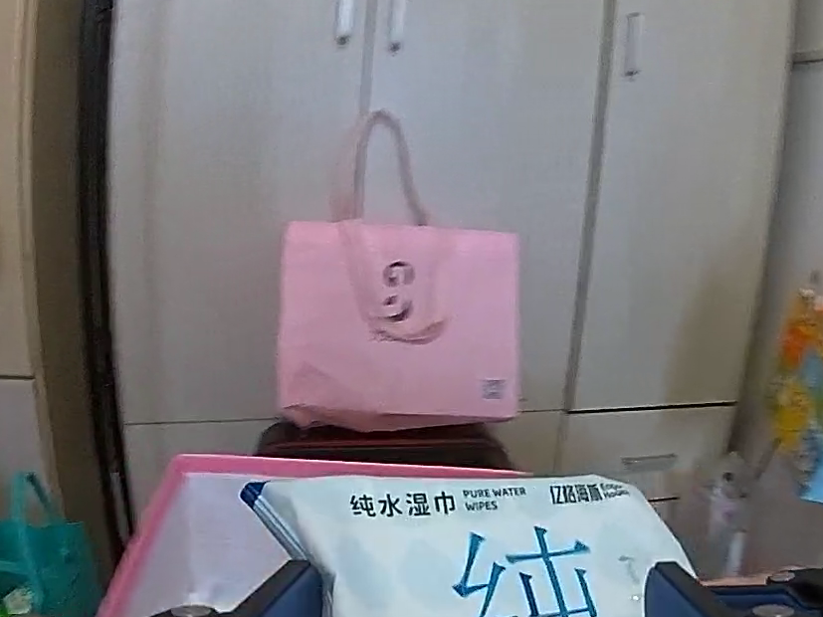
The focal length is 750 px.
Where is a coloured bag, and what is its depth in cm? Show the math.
Location: (400, 319)
Opposite edges: (398, 122), (398, 429)
Apparent size = 429 − 122 = 307 px
Actual size ≈ 42.2 cm
Distance from the camera = focal length × actual size / apparent size = 750 × 42.2 / 307 = 103.1 cm
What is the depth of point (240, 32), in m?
0.866
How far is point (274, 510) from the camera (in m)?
0.163
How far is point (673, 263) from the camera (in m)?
1.170
